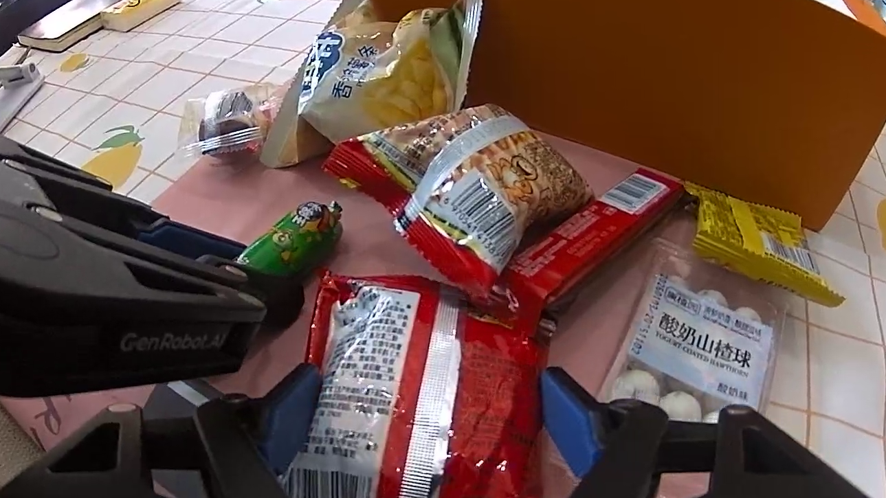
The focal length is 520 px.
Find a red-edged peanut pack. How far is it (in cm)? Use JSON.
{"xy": [426, 413], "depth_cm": 12.3}
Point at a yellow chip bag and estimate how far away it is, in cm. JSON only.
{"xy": [369, 75], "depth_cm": 21.1}
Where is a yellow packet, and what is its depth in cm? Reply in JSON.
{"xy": [755, 240], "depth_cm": 18.1}
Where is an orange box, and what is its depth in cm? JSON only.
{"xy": [674, 38], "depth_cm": 19.7}
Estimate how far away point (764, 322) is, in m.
0.173
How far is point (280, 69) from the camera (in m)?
0.318
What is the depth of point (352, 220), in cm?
22.6
